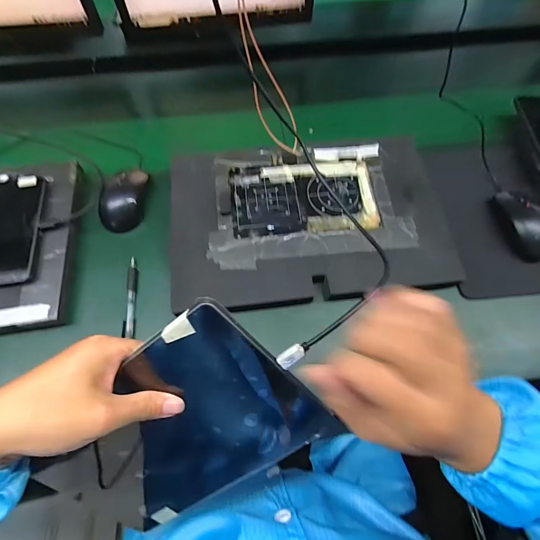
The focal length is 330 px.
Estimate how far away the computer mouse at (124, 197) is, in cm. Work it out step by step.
Opposite edges: (123, 171), (123, 233)
Physical size ≈ 9.8 cm
Apparent size = 233 - 171 = 62 px
Depth = focal length × physical size / apparent size = 330 × 9.8 / 62 = 52.2 cm
